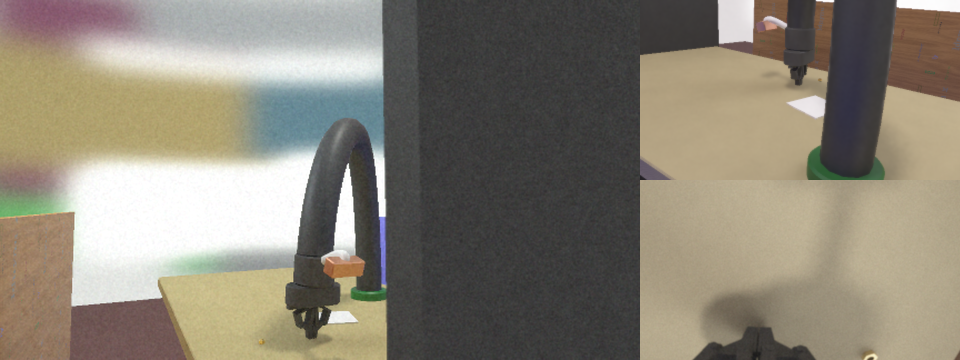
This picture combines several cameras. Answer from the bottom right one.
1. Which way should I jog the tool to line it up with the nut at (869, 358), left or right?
The answer is right.
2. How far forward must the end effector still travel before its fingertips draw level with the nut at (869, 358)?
Close to 0.2 in.
